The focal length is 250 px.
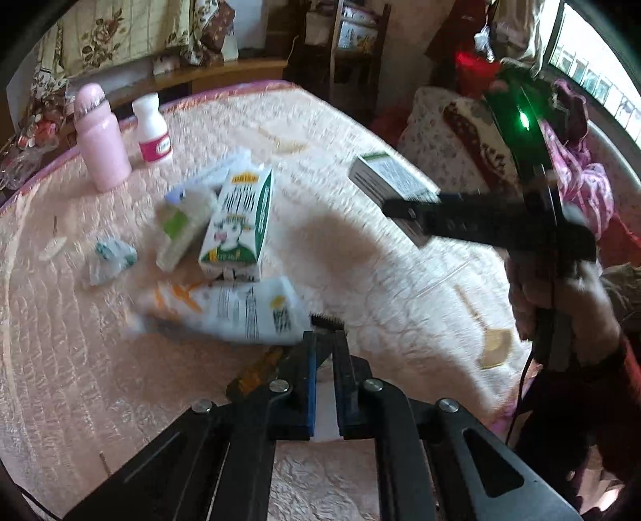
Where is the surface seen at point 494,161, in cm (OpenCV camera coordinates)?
(55.9, -36.3, 57.6)

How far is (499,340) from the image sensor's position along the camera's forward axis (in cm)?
20.9

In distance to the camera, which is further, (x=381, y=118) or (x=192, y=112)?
(x=381, y=118)

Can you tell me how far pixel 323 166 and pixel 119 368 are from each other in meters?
0.334

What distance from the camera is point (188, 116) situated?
1.249 feet

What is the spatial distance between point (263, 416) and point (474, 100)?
3.413 ft

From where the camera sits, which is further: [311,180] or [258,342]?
[311,180]

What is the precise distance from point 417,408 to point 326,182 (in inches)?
11.05

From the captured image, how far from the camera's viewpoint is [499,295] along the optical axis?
242mm

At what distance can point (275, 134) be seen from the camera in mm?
352

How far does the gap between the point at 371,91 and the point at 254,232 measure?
151.2 centimetres

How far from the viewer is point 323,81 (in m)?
1.050

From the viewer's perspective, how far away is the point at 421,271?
241mm

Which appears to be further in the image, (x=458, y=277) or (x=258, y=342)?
(x=458, y=277)

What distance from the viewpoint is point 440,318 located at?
21.5 cm

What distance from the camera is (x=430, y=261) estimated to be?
0.822ft

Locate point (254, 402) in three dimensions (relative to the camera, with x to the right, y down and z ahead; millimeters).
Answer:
(-20, 39, 67)
